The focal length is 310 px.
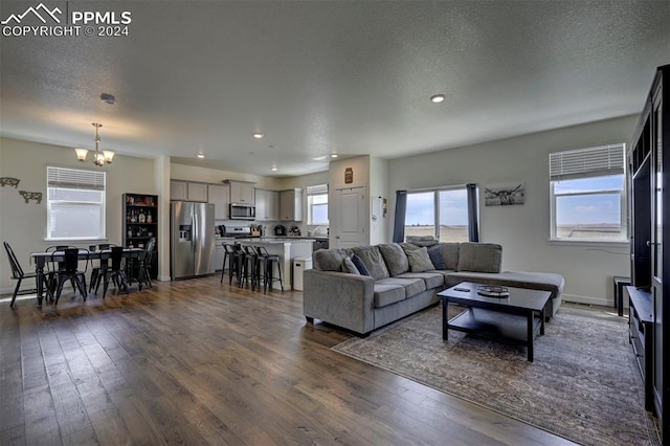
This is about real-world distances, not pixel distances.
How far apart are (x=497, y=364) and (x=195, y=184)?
25.2 feet

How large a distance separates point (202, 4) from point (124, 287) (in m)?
5.49

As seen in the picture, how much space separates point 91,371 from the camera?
2652 millimetres

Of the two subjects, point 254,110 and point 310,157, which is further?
point 310,157

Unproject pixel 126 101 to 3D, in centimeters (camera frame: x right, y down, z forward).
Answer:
(-256, -149, 376)

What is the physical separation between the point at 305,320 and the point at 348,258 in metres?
1.01

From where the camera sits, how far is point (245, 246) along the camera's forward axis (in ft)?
20.9

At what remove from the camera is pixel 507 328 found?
331cm

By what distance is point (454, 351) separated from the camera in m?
3.04

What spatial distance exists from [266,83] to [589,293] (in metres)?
5.57

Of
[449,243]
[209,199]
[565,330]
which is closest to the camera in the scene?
[565,330]

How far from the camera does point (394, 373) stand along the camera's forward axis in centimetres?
261

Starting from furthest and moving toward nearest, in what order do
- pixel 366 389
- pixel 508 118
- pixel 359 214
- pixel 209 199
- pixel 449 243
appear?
pixel 209 199 → pixel 359 214 → pixel 449 243 → pixel 508 118 → pixel 366 389

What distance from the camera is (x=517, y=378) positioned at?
8.21ft

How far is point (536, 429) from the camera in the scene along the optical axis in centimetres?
188

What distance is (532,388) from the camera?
2.35 metres

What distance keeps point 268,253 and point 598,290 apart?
18.2 ft

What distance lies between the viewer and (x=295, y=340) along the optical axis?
132 inches

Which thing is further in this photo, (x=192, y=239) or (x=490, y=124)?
(x=192, y=239)

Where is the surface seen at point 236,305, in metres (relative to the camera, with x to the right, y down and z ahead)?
(-1.56, 1.30, 4.84)

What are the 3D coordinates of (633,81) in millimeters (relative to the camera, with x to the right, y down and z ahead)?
(3248, -1542, 3338)

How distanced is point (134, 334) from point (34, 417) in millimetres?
1536

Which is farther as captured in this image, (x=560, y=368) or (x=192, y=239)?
(x=192, y=239)
